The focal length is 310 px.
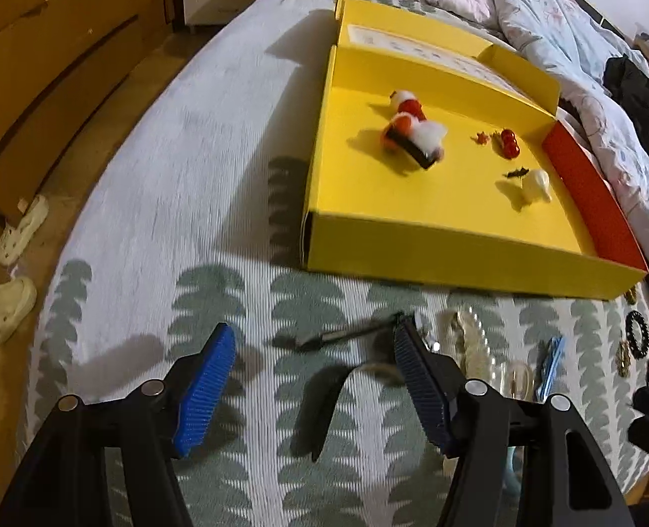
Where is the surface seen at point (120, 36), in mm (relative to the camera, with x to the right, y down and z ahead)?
(-670, -747, 644)

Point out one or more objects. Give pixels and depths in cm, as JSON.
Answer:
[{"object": "white plush bunny clip", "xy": [412, 136], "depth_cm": 23.5}, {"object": "red berry clip", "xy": [508, 143], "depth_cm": 28.9}, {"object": "open yellow box", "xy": [458, 258], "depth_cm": 17.2}, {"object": "white pearly clip", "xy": [535, 183], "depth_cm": 23.3}, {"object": "dark hair clip", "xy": [343, 336], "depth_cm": 18.4}, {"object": "red hat clip", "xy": [408, 102], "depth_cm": 27.7}]

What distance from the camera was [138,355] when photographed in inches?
5.98

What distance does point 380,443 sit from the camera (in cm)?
15.7

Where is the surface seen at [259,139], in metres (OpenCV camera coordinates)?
(-0.055, -0.106, 0.246)

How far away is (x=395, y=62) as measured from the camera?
28.9 centimetres

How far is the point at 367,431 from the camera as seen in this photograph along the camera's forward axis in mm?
160

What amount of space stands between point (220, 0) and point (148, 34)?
37.0cm

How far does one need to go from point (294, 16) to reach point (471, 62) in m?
0.319

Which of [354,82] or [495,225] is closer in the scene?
[495,225]

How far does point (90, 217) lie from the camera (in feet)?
0.672

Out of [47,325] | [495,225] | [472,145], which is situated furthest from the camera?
[472,145]

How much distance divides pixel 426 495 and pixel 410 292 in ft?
0.454

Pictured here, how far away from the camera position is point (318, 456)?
14.8 centimetres

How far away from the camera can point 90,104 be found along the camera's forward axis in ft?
2.205

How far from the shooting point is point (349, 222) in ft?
0.500

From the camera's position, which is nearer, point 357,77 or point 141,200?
point 141,200

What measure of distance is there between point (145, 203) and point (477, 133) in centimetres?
34.0
